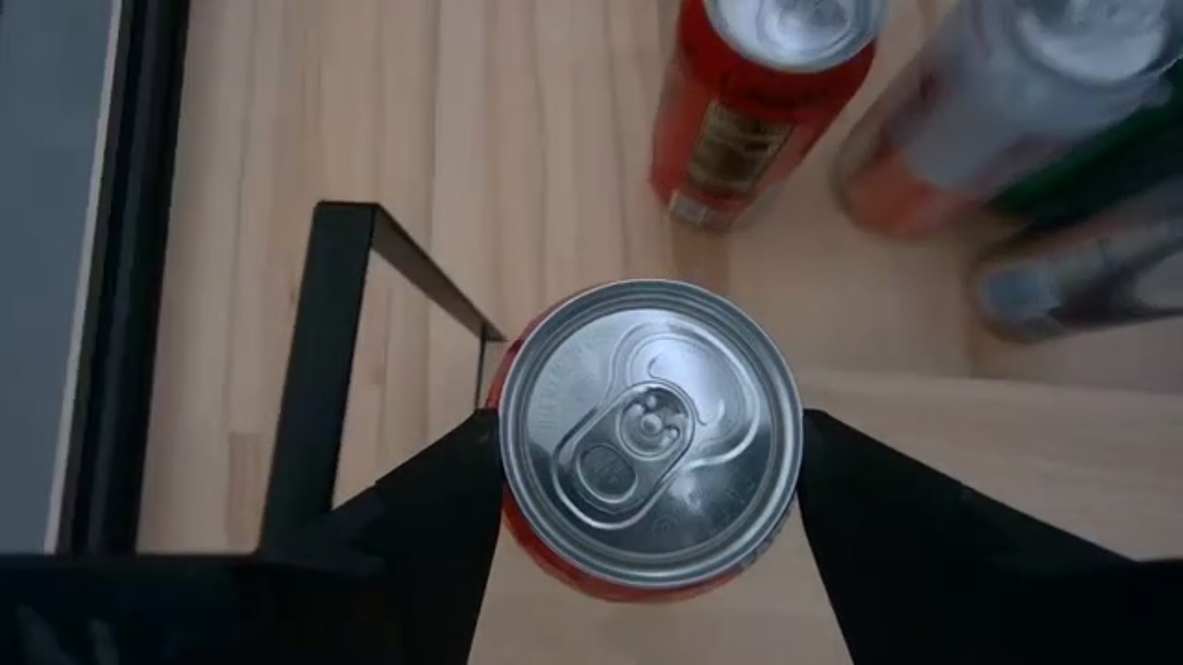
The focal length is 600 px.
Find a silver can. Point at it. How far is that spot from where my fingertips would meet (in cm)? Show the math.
Where the fingertips would meet: pixel (651, 443), depth ≈ 11.0 cm
Silver can: pixel (651, 399), depth ≈ 10.8 cm
Forward = object depth - fingertip depth = 10.8 - 11.0 = -0.2 cm
Right of the fingertips ≈ 0.0 cm
Down from the fingertips ≈ -0.8 cm
Distance = √(forward² + right² + down²) = √((-0.2)² + 0.0² + (-0.8)²) = 0.8 cm
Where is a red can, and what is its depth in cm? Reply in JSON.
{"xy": [769, 63], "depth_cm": 17.6}
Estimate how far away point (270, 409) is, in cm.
27.6
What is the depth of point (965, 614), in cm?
6.2
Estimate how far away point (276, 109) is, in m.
0.305
